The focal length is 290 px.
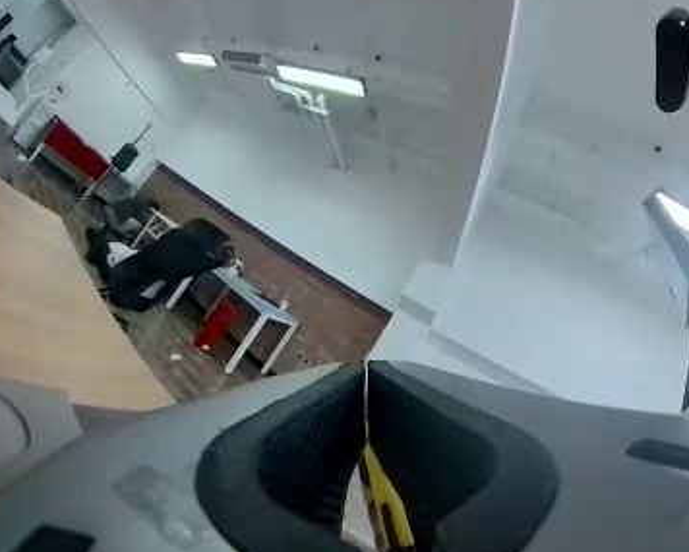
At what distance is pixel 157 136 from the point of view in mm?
4764

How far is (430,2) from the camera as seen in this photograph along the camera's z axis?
1698 mm

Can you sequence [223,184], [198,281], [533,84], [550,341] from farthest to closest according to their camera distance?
1. [223,184]
2. [198,281]
3. [550,341]
4. [533,84]

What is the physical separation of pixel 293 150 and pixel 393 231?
2107 millimetres

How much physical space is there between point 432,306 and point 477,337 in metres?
0.579

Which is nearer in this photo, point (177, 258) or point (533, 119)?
point (177, 258)

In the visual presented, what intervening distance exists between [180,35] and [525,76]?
5.724 meters

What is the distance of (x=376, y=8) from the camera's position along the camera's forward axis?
78.27 inches

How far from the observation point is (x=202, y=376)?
2345 mm

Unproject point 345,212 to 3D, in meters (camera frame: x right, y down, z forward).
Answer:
(0.010, -0.827, 3.733)

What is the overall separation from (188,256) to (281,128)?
12.062ft

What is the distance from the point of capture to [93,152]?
3621 mm

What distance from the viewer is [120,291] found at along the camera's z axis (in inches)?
58.58

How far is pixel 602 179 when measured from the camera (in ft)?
6.751

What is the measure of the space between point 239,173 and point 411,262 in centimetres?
300.5

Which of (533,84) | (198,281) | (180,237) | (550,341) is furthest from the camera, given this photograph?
(198,281)

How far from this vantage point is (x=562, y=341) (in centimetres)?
261.7

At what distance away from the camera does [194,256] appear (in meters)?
1.578

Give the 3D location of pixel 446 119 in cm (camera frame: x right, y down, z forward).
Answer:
(109.1, -165.6, 271.3)

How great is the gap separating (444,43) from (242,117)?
3984 mm

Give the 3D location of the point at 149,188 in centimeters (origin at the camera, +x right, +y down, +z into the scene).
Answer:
(-364.7, -148.6, 474.8)

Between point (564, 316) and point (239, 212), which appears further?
point (239, 212)

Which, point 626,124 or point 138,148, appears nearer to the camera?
point 626,124
